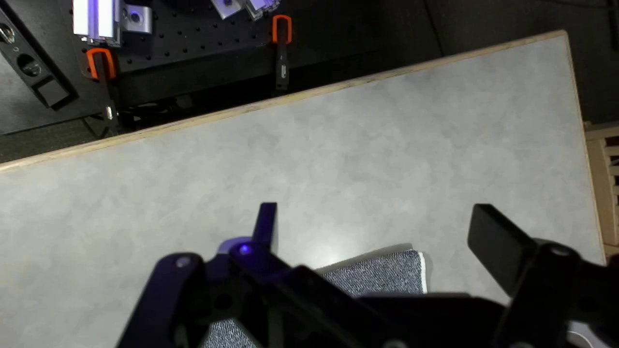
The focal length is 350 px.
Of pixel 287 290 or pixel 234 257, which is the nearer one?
pixel 287 290

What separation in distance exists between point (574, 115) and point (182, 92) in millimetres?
721

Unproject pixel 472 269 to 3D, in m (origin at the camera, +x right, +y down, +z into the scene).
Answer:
(0.291, 0.171, 0.645)

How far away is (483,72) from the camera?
0.62 meters

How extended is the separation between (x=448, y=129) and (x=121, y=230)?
0.54m

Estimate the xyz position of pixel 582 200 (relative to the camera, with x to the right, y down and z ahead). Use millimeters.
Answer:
(542, 51, 712)

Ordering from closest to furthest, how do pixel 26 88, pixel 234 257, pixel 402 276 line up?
1. pixel 234 257
2. pixel 26 88
3. pixel 402 276

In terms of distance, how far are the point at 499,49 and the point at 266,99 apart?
42.3 centimetres

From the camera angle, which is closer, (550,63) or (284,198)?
(284,198)

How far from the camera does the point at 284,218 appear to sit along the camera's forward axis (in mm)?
548

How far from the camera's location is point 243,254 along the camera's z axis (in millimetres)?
111

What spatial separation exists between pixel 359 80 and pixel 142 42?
0.32 m

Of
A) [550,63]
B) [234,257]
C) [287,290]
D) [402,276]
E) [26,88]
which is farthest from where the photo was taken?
[550,63]

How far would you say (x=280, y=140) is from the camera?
0.54m

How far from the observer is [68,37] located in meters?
0.46

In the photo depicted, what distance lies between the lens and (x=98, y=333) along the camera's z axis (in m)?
0.49

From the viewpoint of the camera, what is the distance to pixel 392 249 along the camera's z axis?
1.956 feet

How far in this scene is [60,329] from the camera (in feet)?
1.58

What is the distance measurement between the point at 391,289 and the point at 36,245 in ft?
1.69

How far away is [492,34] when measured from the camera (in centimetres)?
148.7

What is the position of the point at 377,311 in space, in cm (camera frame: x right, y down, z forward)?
(1.6, 3.3, 8.5)

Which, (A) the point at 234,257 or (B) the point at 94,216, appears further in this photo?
(B) the point at 94,216

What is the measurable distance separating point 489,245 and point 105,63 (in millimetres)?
496
